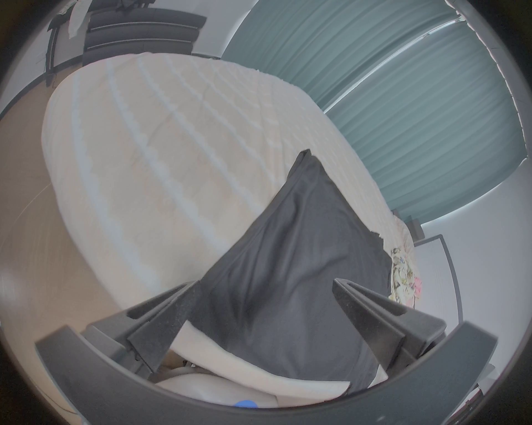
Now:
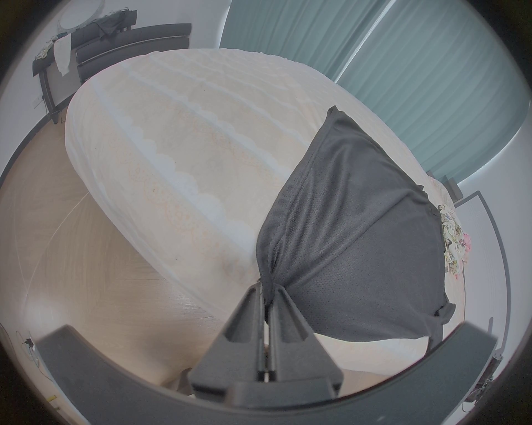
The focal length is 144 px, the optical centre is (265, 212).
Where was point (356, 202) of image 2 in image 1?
[283, 273]
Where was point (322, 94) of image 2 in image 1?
[301, 130]
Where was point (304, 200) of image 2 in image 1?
[229, 273]
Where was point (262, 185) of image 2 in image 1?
[194, 259]
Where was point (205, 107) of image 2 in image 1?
[161, 156]
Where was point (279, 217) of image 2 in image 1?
[202, 290]
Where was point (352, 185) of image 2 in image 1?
[285, 255]
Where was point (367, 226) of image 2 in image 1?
[287, 296]
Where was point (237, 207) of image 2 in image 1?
[169, 279]
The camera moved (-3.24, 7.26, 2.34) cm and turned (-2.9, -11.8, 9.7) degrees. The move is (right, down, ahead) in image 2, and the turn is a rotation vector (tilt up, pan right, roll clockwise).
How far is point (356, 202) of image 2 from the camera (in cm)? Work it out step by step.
In image 1: (283, 273)
Lens distortion: too large to triangulate
Depth by eye ≈ 14.7 cm
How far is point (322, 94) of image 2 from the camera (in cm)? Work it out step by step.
In image 1: (301, 130)
Lens distortion: too large to triangulate
Depth by eye ≈ 38.6 cm
